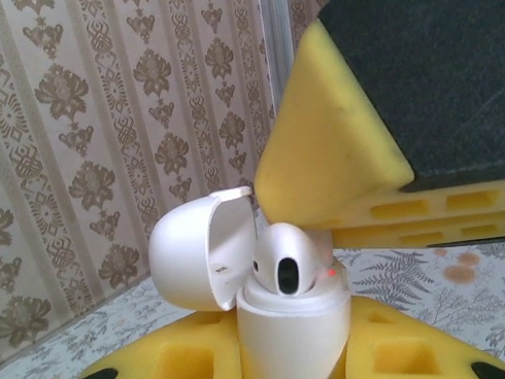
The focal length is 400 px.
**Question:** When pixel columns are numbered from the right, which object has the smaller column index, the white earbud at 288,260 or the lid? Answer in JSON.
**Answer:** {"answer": "the white earbud"}

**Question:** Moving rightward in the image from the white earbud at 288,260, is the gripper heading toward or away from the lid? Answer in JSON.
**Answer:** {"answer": "away from"}

